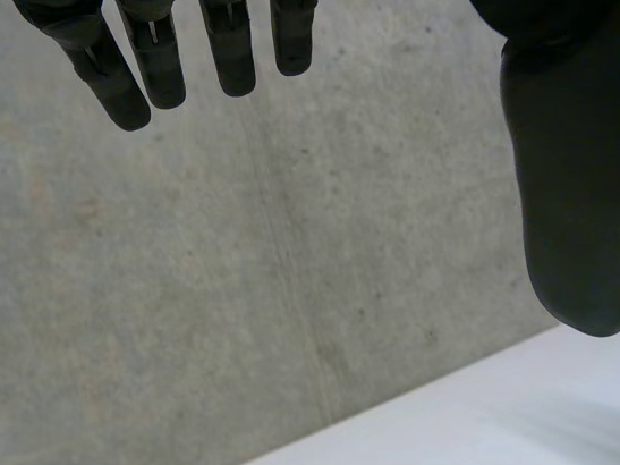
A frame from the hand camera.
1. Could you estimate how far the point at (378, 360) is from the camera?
72.1 centimeters.
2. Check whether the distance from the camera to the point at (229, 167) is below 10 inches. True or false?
False.
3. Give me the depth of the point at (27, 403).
55.7 centimeters.
